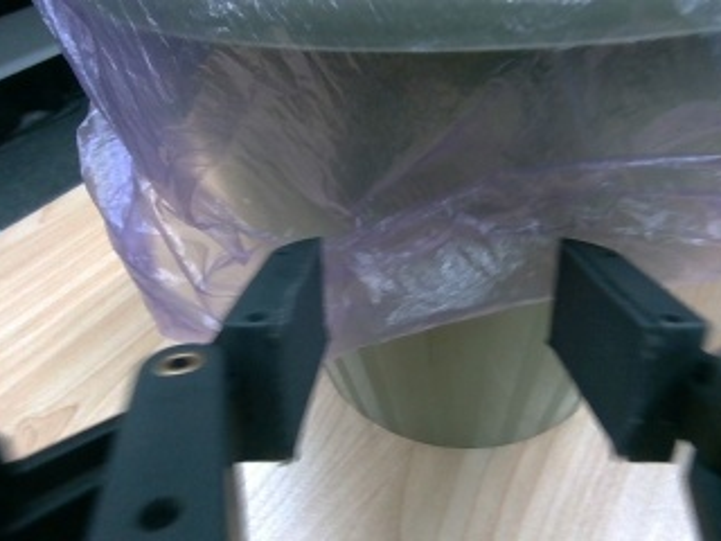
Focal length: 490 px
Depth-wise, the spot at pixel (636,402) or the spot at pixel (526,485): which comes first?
spot at pixel (636,402)

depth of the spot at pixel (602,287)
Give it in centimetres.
8.1

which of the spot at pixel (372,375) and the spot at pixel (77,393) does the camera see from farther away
spot at pixel (77,393)

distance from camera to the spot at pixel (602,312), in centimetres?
8.1

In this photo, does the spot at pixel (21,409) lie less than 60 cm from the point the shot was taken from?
yes

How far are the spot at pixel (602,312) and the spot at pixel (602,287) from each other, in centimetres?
0.4

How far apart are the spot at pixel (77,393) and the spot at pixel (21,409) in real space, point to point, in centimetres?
2.8

